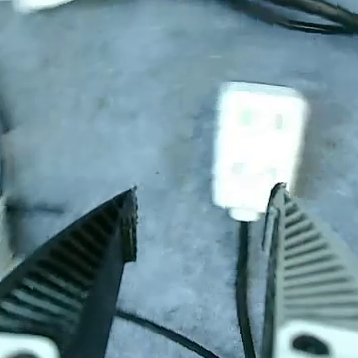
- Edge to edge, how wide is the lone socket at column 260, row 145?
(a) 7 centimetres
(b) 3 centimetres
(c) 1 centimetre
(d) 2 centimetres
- b
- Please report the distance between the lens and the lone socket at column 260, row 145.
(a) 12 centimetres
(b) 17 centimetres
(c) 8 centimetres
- b
